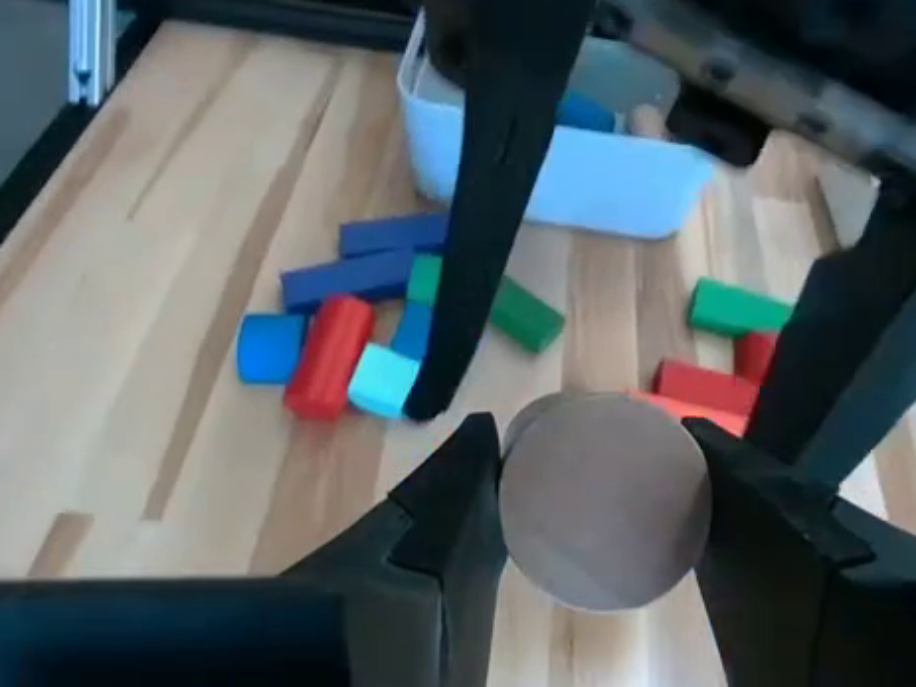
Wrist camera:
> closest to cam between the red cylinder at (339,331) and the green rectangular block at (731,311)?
The red cylinder
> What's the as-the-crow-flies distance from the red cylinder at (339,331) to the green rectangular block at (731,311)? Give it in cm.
22.7 cm
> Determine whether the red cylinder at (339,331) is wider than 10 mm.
Yes
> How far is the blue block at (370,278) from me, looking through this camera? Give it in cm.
36.0 cm
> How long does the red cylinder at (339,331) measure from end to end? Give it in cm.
6.6 cm
